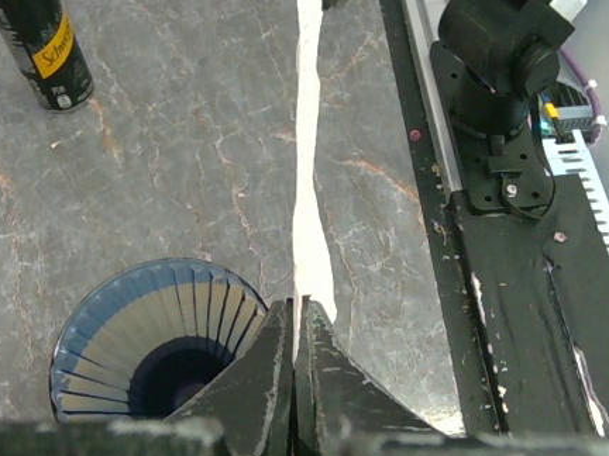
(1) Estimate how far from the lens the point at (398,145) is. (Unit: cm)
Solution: 55.3 centimetres
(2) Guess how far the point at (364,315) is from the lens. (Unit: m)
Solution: 0.468 metres
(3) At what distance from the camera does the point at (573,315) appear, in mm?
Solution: 457 millimetres
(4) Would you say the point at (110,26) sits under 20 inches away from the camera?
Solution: no
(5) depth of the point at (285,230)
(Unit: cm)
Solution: 50.9 centimetres
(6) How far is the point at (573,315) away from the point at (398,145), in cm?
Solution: 20.7 centimetres
